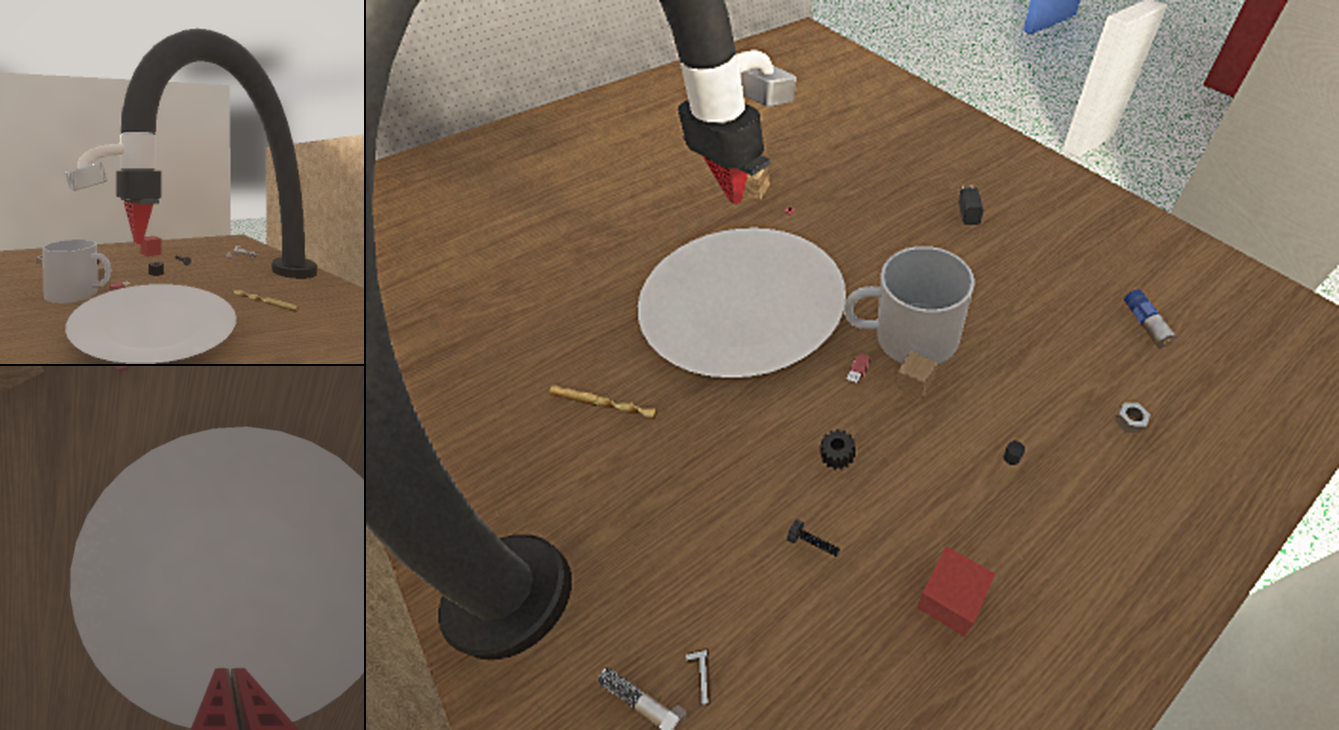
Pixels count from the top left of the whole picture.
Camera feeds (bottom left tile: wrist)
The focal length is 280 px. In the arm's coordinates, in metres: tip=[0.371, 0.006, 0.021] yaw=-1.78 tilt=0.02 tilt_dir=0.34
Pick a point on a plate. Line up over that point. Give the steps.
Plate: at (235, 573)
Spot straight below the gripper: (212, 565)
Gap right in the picture ≈ 0.017 m
Gap up in the picture ≈ -0.007 m
Picture right, in the arm's axes = (cos(yaw), sin(yaw)) = (cos(-1.78), sin(-1.78)) = (-0.208, -0.978)
Picture up, in the arm's axes = (-sin(yaw), cos(yaw)) = (0.978, -0.208)
Move = gap right × picture right + gap up × picture up = 0.017 × (-0.208, -0.978) + (-0.007) × (0.978, -0.208) = (-0.010, -0.015) m
Target = tip + move = (0.371, 0.006) + (-0.010, -0.015) = (0.361, -0.009) m
Length of the move = √((-0.010)² + (-0.015)²) = 0.018 m
Already lined up (within 0.02 m)? 0.018 < 0.02, so yes
